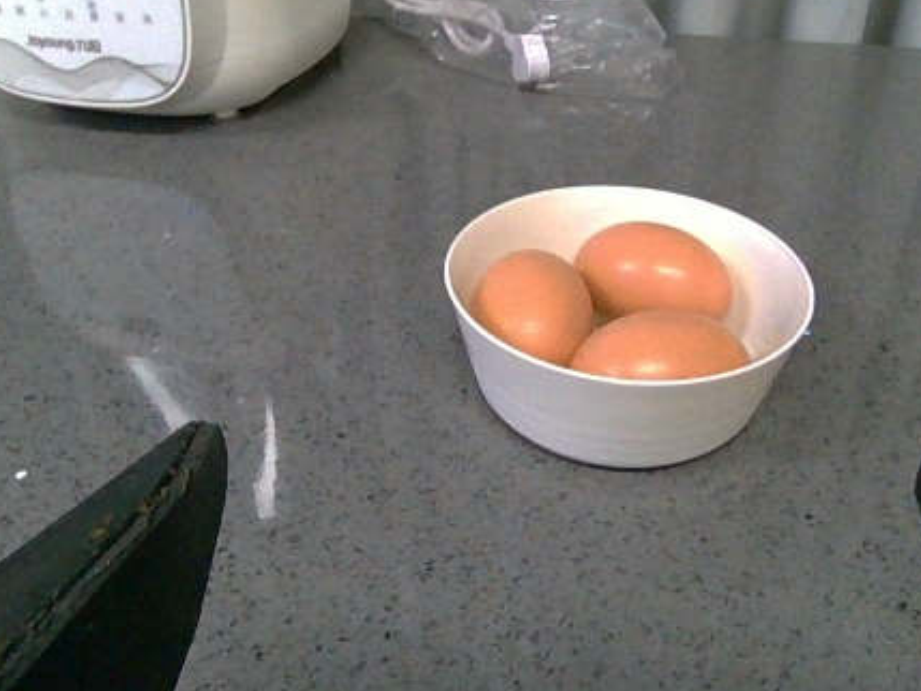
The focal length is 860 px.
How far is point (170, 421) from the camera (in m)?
0.28
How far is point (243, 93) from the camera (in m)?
0.48
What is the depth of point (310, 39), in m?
0.51
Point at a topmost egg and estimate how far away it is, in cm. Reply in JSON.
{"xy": [642, 265], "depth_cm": 29.3}
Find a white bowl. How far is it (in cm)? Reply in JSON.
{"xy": [608, 421], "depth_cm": 23.9}
